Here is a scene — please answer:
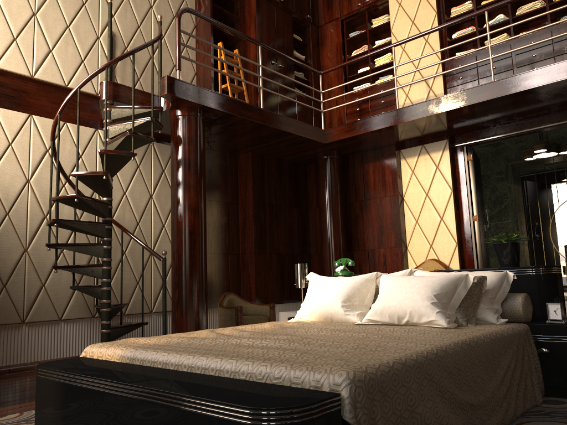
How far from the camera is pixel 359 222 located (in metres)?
6.05

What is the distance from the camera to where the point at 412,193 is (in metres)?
5.71

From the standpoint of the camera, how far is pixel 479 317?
250cm

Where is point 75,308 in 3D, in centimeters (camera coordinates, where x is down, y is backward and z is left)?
(85, -432, 183)

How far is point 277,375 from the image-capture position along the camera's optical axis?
144 centimetres

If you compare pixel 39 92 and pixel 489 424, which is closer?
pixel 489 424

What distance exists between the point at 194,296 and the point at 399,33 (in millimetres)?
4065

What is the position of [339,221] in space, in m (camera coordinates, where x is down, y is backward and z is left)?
(0.11, -5.90, -0.68)

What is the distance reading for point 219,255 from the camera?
18.5 feet

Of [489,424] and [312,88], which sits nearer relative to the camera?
[489,424]

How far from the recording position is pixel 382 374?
1.39 metres

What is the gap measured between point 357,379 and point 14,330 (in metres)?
3.58

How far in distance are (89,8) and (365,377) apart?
4.73 metres

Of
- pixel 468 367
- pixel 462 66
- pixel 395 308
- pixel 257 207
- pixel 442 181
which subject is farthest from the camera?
pixel 257 207

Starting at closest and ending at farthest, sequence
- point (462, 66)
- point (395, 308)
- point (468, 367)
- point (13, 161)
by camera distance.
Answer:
point (468, 367), point (395, 308), point (13, 161), point (462, 66)

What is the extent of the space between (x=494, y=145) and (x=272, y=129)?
318 cm

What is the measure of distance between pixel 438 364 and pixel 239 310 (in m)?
3.17

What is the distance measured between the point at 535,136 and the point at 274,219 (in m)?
3.39

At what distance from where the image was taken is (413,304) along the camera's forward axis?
7.84ft

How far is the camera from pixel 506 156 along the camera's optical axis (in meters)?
6.58

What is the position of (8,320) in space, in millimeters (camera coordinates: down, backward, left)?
(856, -3902, 2189)

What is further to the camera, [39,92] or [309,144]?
[309,144]

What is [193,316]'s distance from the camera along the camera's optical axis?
4122 mm
